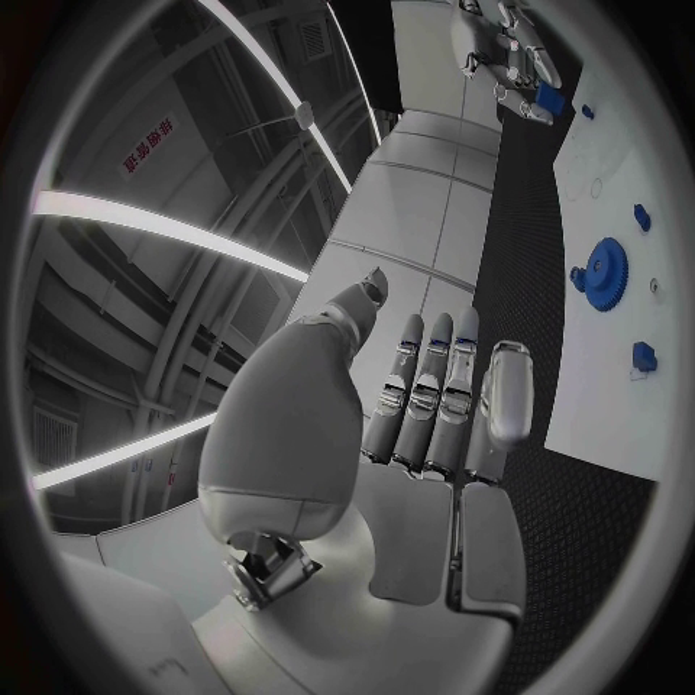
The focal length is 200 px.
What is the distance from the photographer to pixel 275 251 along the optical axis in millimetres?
2460

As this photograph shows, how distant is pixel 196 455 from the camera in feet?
7.111

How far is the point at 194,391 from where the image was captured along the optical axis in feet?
5.751

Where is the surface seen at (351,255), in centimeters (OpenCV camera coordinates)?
(0.0, -52.3, 132.1)

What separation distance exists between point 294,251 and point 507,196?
9.367 ft

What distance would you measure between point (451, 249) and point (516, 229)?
3.176ft

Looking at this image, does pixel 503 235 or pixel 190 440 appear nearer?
pixel 503 235

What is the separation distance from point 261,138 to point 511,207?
2.634 meters

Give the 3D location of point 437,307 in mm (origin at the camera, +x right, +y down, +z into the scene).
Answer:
(514, -196, 1095)

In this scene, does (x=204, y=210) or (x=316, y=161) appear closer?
(x=204, y=210)

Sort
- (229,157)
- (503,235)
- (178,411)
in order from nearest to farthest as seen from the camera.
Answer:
(503,235) < (229,157) < (178,411)

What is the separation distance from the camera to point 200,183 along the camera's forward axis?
1355 mm

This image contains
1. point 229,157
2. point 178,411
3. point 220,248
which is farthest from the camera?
point 178,411

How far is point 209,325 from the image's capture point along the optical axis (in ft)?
6.417

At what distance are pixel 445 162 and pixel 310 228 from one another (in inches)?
81.98

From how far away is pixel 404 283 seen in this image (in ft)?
3.883

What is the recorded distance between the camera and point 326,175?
2581 mm

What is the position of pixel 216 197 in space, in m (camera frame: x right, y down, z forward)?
(-1.429, -1.288, 1.576)

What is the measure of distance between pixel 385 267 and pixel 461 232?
0.595m

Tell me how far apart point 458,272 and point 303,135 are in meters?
2.186

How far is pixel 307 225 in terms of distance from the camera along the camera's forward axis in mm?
2759

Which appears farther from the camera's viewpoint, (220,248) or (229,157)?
(229,157)

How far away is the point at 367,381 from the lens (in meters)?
1.076
